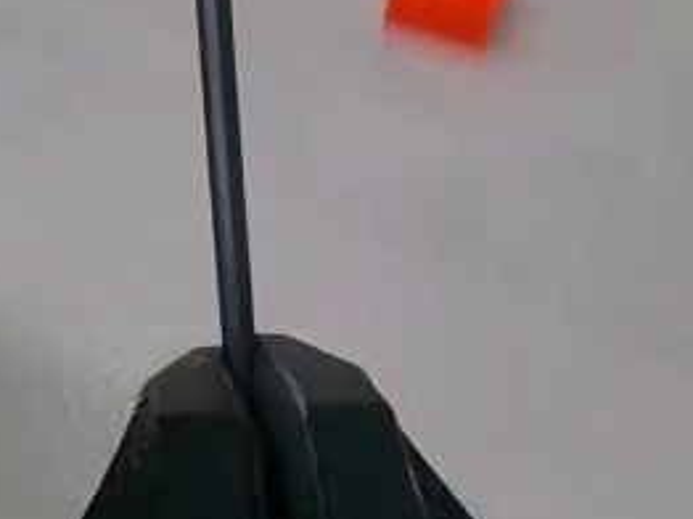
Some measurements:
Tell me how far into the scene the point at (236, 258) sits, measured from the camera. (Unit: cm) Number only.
9.8
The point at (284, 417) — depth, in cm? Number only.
7.9
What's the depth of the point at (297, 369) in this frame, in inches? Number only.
3.4
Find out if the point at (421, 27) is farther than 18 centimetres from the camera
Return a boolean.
True
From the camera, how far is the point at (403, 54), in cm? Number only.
33.0
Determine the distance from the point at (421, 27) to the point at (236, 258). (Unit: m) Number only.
0.248
